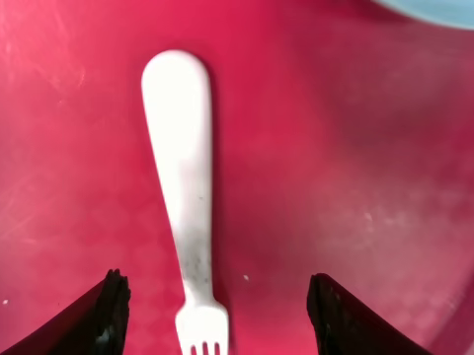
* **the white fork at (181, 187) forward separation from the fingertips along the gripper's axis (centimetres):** 3.6
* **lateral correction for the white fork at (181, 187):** left
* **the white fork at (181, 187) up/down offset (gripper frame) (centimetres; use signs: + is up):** 1.6
